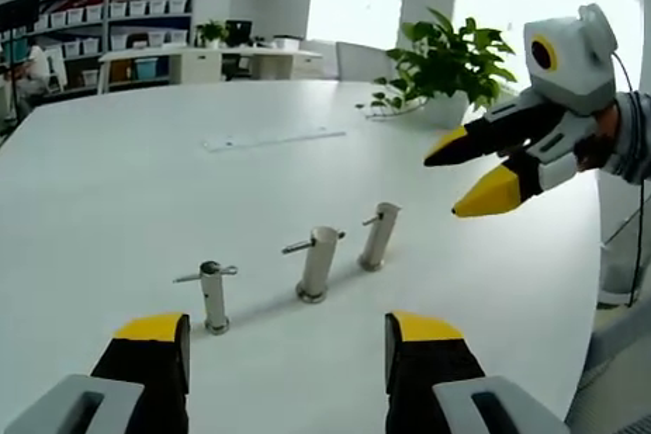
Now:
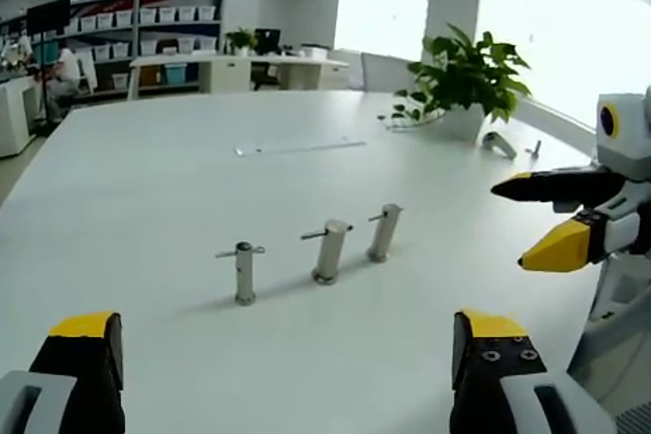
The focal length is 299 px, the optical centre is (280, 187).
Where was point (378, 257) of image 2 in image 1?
[372, 265]
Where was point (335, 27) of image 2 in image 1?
[307, 17]
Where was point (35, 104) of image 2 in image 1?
[5, 104]
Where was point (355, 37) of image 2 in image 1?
[327, 27]
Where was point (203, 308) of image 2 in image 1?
hidden
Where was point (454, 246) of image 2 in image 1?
[452, 246]
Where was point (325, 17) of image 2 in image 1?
[298, 8]
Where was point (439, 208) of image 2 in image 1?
[430, 203]
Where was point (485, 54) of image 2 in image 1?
[468, 40]
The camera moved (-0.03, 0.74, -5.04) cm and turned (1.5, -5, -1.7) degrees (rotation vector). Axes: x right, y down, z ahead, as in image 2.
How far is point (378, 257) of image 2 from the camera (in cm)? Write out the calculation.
Match in image 1: (372, 265)
Lens distortion: too large to triangulate
Depth ≈ 31.0 cm
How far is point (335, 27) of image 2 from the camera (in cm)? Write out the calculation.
Match in image 1: (307, 17)
Lens distortion: too large to triangulate
Depth ≈ 413.5 cm
